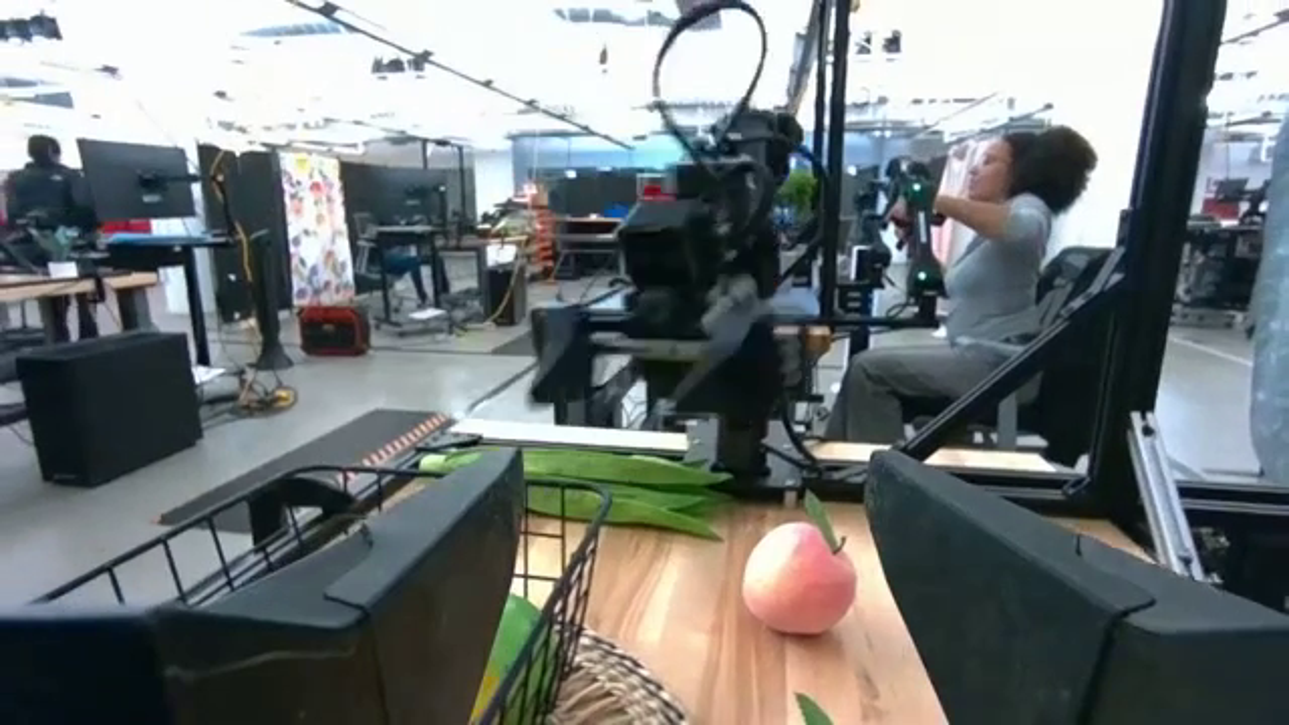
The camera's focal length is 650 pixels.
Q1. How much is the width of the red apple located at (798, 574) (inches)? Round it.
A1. That'd be about 3 inches.

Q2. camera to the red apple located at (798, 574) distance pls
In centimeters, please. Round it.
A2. 45 centimeters from the camera.

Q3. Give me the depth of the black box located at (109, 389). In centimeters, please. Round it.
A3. Somewhere near 267 centimeters.

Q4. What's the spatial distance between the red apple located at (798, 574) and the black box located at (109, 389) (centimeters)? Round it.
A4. They're about 322 centimeters apart.

